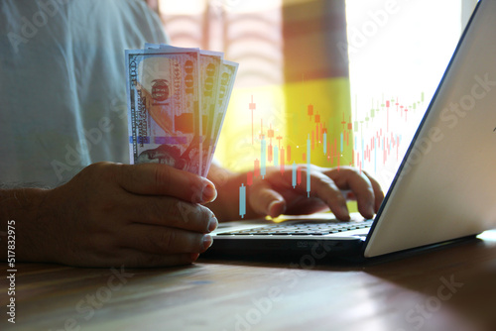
**Give the depth of the us dollar bill at (165, 108) relative to the camera.**
53.2 centimeters

**What depth would a depth sensor at the camera report for the spot at (199, 58)?**
52.6 centimeters

**What's the range from the camera to the spot at (152, 219)?**
49.6 centimeters

**is the camera less than 120 centimeters away from the spot at (44, 205)**
yes

**How far is the spot at (44, 205) to the us dollar bill at (165, 108)?**
14.1 centimeters

